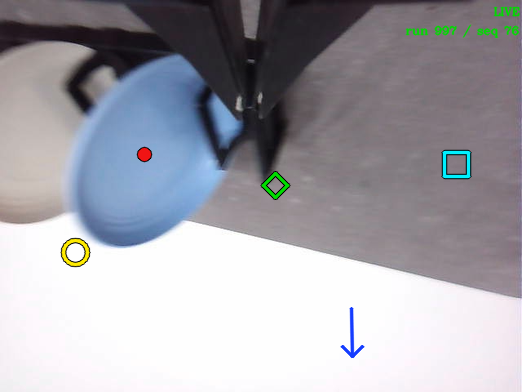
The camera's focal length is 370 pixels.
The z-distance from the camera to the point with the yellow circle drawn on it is 811 millimetres.
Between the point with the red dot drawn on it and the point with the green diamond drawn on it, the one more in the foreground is the point with the red dot drawn on it.
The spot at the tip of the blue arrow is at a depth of 656 millimetres.
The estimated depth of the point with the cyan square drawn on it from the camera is 407 millimetres.
